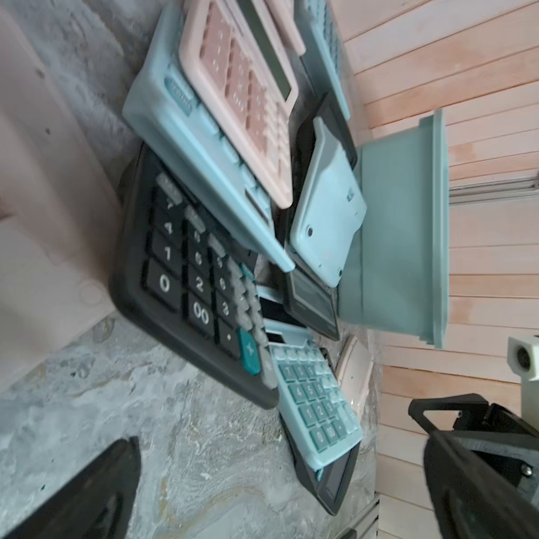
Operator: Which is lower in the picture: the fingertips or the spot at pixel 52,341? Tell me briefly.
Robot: The fingertips are lower in the picture.
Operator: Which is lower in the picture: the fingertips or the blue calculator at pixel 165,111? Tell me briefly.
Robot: The fingertips are lower in the picture.
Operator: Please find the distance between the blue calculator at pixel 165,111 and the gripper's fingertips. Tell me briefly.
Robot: Straight-line range from the fingertips to the blue calculator at pixel 165,111: 13.5 centimeters.
